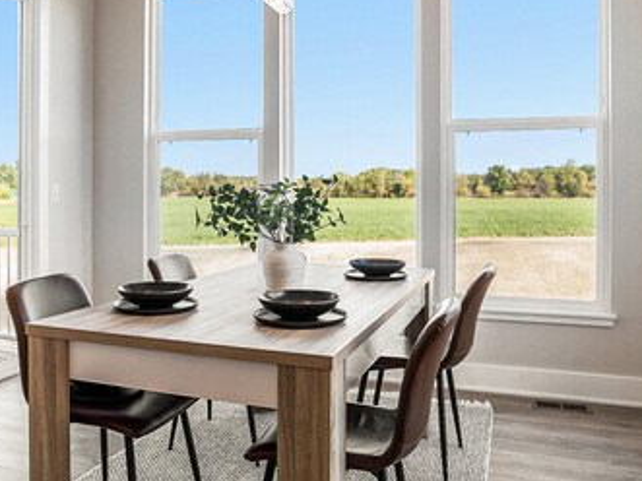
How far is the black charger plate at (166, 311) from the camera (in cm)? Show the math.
Edges: (112, 308), (197, 307)
Real span ≈ 25.8 cm
Span in pixels = sqrt((197 - 112)^2 + (308 - 307)^2) = 85 px
Focal length ≈ 670 px
Depth = focal length * real span / span in pixels = 670 * 25.8 / 85 = 203.4 cm
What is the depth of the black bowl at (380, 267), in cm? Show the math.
Edges: (349, 266), (405, 266)
Real span ≈ 23.3 cm
Span in pixels = 405 - 349 = 56 px
Depth = focal length * real span / span in pixels = 670 * 23.3 / 56 = 278.8 cm
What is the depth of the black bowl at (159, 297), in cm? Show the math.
Edges: (118, 291), (192, 291)
Real span ≈ 22.6 cm
Span in pixels = 192 - 118 = 74 px
Depth = focal length * real span / span in pixels = 670 * 22.6 / 74 = 204.6 cm
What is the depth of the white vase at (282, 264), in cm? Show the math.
Edges: (272, 239), (272, 291)
Real span ≈ 18.8 cm
Span in pixels = 291 - 239 = 52 px
Depth = focal length * real span / span in pixels = 670 * 18.8 / 52 = 242.2 cm
